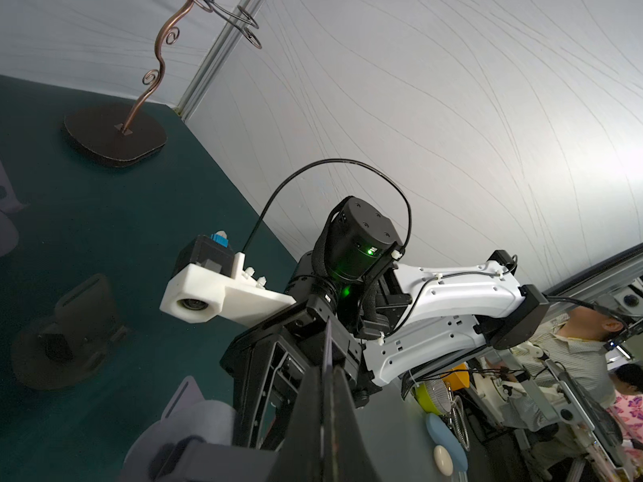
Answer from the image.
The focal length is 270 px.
Question: I want to know how far the spot at (120, 81) is from the camera. Use m. Round it. Number only.
Answer: 0.63

Question: I want to know how far the spot at (123, 186) is from the camera. Use m. Round it. Number only.
Answer: 0.51

Question: I want to know how far the spot at (505, 402) is from the camera. Use m. Round it. Number only.
Answer: 1.18

Question: I want to know how far the spot at (29, 376) is from the camera. Use m. Round it. Number only.
Answer: 0.30

Question: I want to know how far the spot at (39, 456) is from the camera. Use m. Round it. Number only.
Answer: 0.27

Question: I want to know how far the spot at (564, 221) is from the camera. Use m. Round it. Number only.
Answer: 0.60

Question: Give me the depth of the spot at (144, 271). Use m. Round it. Number only.
Answer: 0.45

